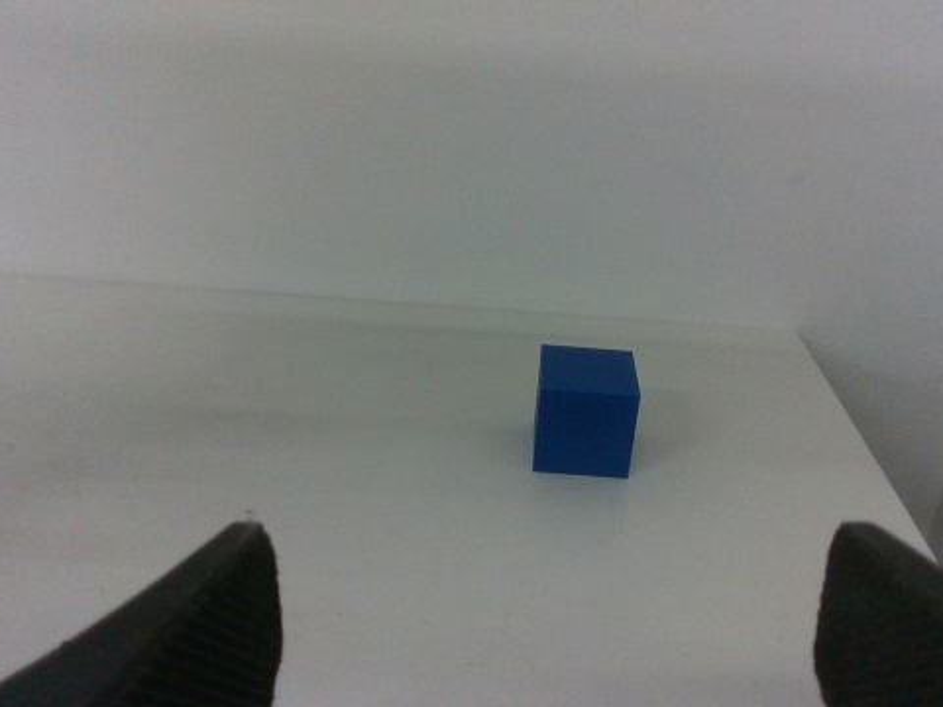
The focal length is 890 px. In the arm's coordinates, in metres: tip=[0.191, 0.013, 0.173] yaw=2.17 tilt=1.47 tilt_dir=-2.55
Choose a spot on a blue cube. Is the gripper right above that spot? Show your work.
Blue cube: pixel (586, 411)
Spot straight below the gripper: below the picture
Offset right in the picture ≈ 0.047 m
Offset up in the picture ≈ 0.291 m
Picture right, in the arm's axes = (cos(yaw), sin(yaw)) = (cos(2.17), sin(2.17)) = (-0.564, 0.826)
Picture up, in the arm's axes = (-sin(yaw), cos(yaw)) = (-0.826, -0.564)
Move = offset right × picture right + offset up × picture up = 0.047 × (-0.564, 0.826) + 0.291 × (-0.826, -0.564) = (-0.267, -0.125) m
Goal = tip + move = (0.191, 0.013) + (-0.267, -0.125) = (-0.076, -0.112) m
Length of the move = √((-0.267)² + (-0.125)²) = 0.295 m
Lined up (within 0.02 m)? 0.295 ≥ 0.02, so no
